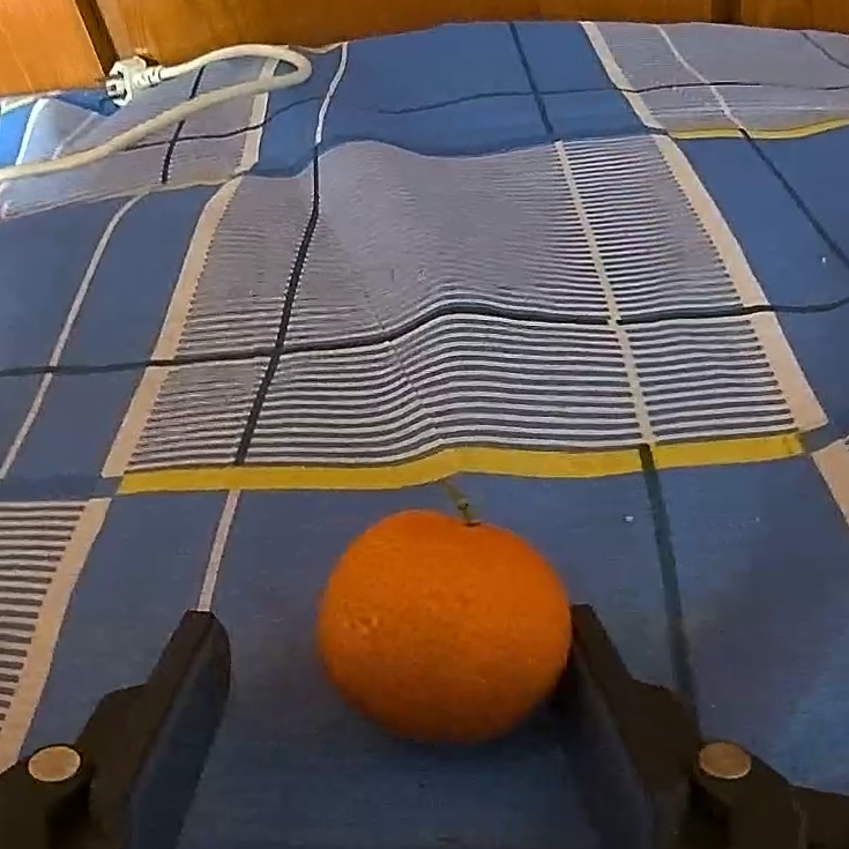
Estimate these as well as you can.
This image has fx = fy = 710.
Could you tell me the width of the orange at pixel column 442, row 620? It measures about 3.8 centimetres.
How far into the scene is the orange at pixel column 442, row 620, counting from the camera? Its depth is about 9.7 centimetres.
